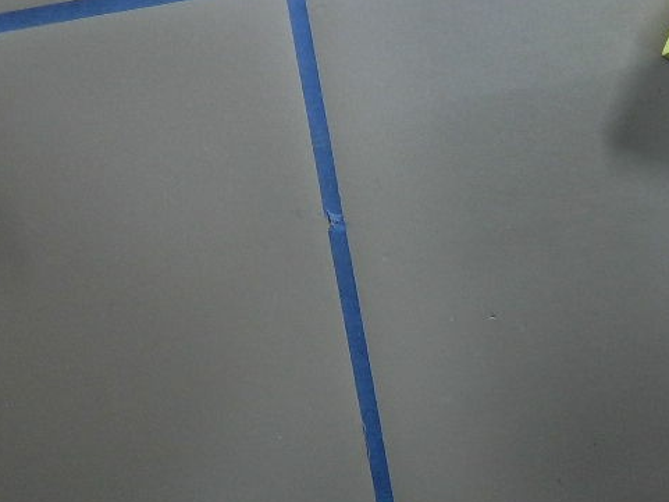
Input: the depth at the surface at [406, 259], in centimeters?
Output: Approximately 36.0 cm.
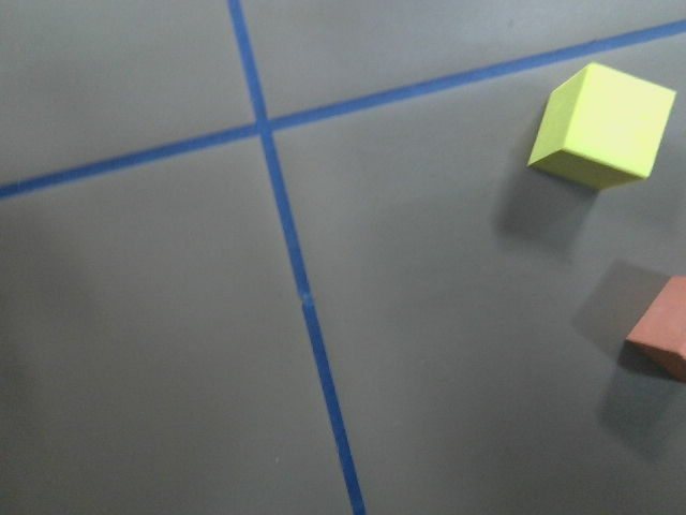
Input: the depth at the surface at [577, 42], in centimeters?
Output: Approximately 39.1 cm.
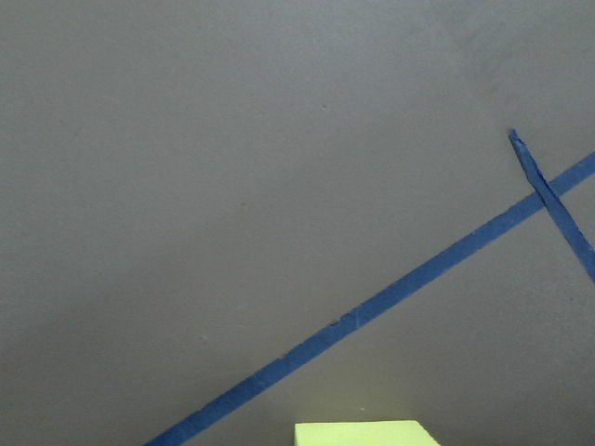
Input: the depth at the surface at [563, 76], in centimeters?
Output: Approximately 24.5 cm.
